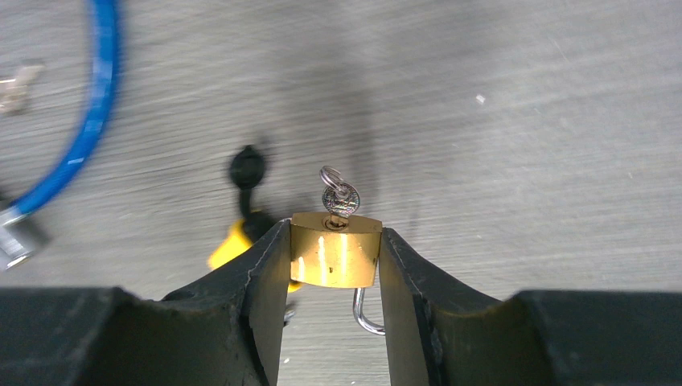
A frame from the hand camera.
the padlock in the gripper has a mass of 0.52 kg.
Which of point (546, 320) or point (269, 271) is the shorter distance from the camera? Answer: Point (546, 320).
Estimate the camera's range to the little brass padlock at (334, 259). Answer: Approximately 5.4 inches.
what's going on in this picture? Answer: a gripper with two dark fingers is holding a brass padlock with a key in it over a grey surface, with a yellow and black item and a blue cable-like loop nearby.
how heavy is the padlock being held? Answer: 0.52 kg
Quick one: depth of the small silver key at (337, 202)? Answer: Approximately 5.4 inches.
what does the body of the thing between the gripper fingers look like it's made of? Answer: it looks like it's made of brass or some other gold-coloured metal.
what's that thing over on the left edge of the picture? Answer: it's a blue cable-like loop with a silvery metal end, probably a cable lock.
